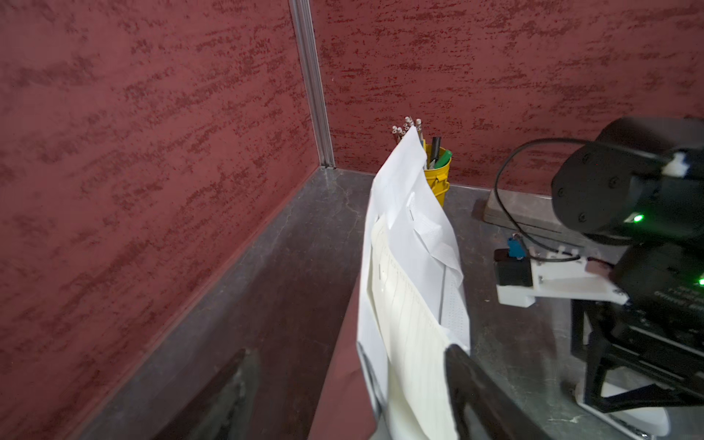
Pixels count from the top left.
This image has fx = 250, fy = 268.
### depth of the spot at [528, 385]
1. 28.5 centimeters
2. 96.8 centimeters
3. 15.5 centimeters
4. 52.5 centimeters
1.

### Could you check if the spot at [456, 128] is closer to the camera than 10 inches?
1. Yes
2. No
2.

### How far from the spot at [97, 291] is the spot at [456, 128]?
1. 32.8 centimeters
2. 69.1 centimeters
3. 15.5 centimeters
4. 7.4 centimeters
2.

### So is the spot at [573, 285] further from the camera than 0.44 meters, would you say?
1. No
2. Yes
1.

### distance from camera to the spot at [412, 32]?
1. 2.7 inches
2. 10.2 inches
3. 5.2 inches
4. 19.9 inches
4.

